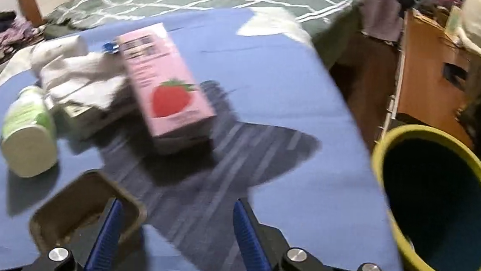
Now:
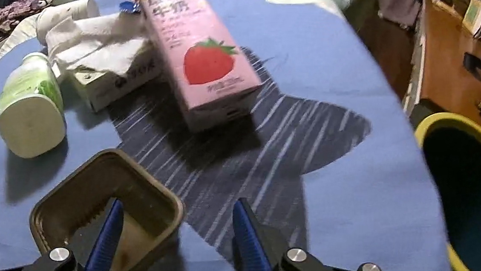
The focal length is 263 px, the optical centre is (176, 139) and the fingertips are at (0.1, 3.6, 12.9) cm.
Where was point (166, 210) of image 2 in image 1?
[132, 219]
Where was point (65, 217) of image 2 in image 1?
[57, 223]
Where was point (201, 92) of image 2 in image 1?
[165, 123]
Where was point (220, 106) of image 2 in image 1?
[182, 133]
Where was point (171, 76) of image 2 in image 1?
[142, 110]
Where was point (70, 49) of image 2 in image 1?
[61, 85]
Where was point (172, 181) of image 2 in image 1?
[144, 195]
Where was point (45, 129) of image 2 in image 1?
[42, 153]
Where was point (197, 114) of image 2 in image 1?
[163, 141]
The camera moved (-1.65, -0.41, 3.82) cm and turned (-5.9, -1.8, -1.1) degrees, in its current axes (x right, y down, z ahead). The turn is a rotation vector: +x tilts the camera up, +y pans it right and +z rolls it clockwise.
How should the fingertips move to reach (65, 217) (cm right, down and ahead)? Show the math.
In image 1: (57, 223)
Lens distortion: too large to triangulate
Depth by eye: about 13.9 cm
Right of the camera: about -6.5 cm
Down from the camera: about 4.5 cm
From the fingertips = (right, down, depth) - fingertips = (-6.5, 4.5, 13.9) - (0.1, 3.6, 12.9) = (-6.6, 0.9, 1.0) cm
Between the fingers? no
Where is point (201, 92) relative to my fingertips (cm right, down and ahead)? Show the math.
In image 1: (165, 123)
Lens distortion: small
Without the rotation = (165, 123) rotated by (5.9, 1.8, 1.1) degrees = (174, 95)
Parallax in x = 174 - 201 = -27 px
Pixels from centre = 174 - 176 = -2 px
Depth = (focal length * move right - pixels from centre * move ahead) / parallax = (263 * (-1.65) - (-2) * 3.82) / (-27) = (-433.95 - (-7.64)) / (-27) = -426.31 / (-27) = 15.8 cm
Right of the camera = (x - centre x) * depth / focal length = (201 - 176) * 15.8 / 263 = 1.5 cm
Down from the camera = (y - centre y) * depth / focal length = (92 - 139) * 15.8 / 263 = -2.8 cm
From the fingertips = (right, down, depth) - fingertips = (1.5, -2.8, 15.8) - (0.1, 3.6, 12.9) = (1.4, -6.4, 2.9) cm
Between the fingers? no
